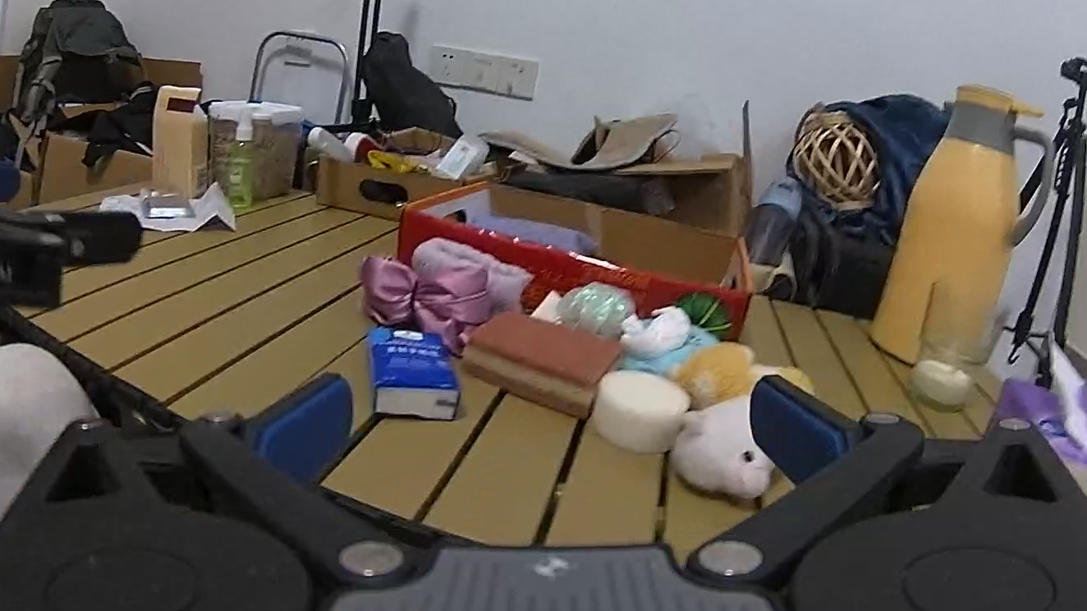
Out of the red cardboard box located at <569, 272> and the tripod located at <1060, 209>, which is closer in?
The red cardboard box.

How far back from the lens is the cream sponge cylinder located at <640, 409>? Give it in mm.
370 millimetres.

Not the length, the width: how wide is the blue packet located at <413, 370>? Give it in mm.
54 millimetres.

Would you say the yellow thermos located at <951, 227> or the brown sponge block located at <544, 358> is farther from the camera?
The yellow thermos.

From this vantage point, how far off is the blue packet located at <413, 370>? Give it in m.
0.364 metres.

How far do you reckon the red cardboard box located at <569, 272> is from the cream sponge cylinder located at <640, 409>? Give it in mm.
179 millimetres.

